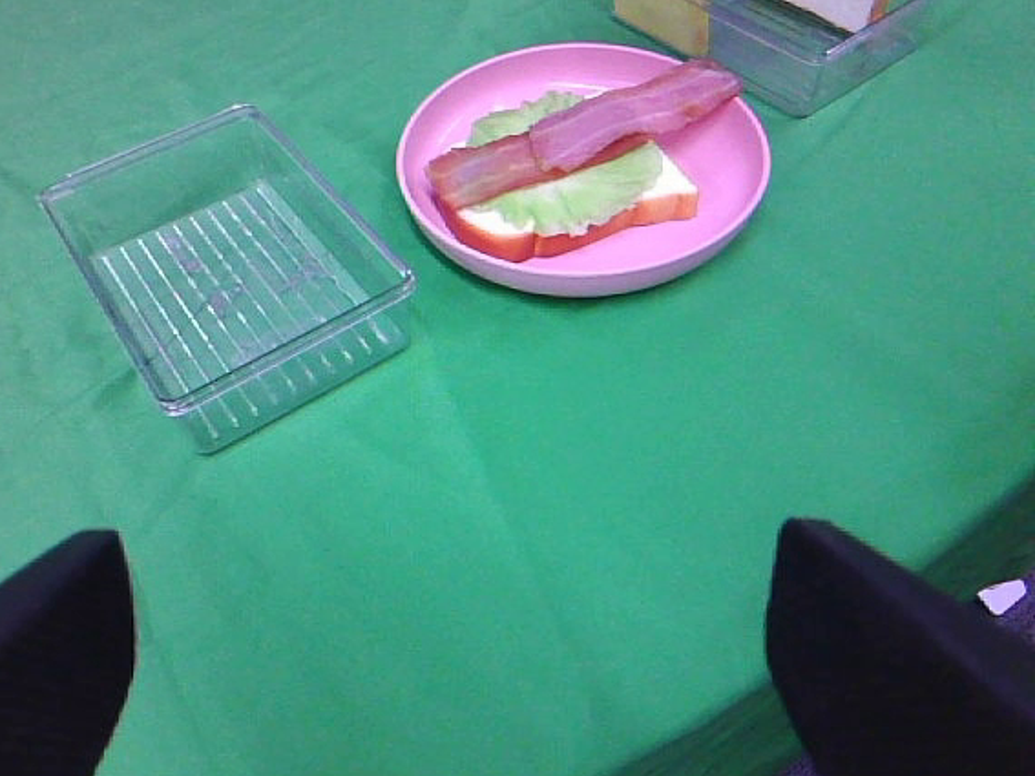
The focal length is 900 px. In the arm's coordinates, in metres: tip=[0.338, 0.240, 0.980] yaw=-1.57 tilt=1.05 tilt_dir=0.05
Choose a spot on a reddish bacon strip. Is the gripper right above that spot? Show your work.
Reddish bacon strip: at (616, 121)
Spot straight below the gripper: below the image
Gap right in the image ≈ 0.087 m
Gap up in the image ≈ 0.381 m
Image right, in the arm's axes = (cos(yaw), sin(yaw)) = (cos(-1.57), sin(-1.57)) = (0.001, -1.000)
Image up, in the arm's axes = (-sin(yaw), cos(yaw)) = (1.000, 0.001)
Move = gap right × image right + gap up × image up = 0.087 × (0.001, -1.000) + 0.381 × (1.000, 0.001) = (0.381, -0.087) m
New position = tip + move = (0.338, 0.240) + (0.381, -0.087) = (0.719, 0.153) m
Distance to move = √(0.381² + (-0.087)²) = 0.391 m
Lined up (within 0.02 m)? 0.391 ≥ 0.02, so no
